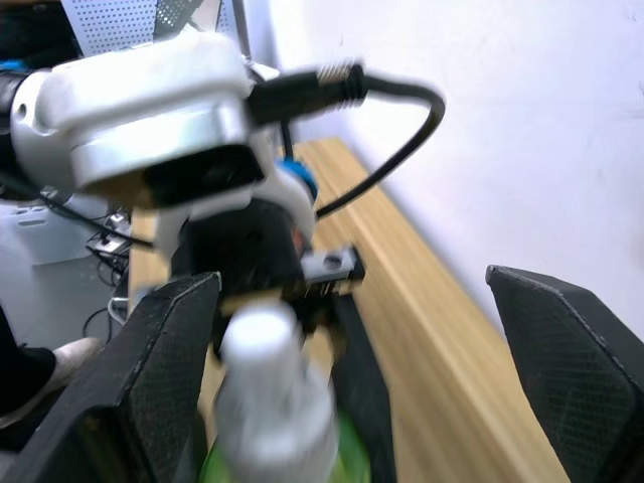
The spot at pixel (151,465) has a depth from the camera of 6.4 centimeters.
Along the camera's viewing axis, the spot at pixel (467,29) is 35.8 centimeters out.
The camera is separated from the spot at pixel (619,74) by 23.9 centimeters.
The depth of the spot at pixel (432,353) exceeds that of the spot at pixel (68,392) by 27.4 centimeters.
The distance from the camera to the spot at pixel (558,413) is 7.3 centimeters.
As the crow flies, the spot at pixel (151,465) to the spot at pixel (68,392) is 1.8 centimeters.
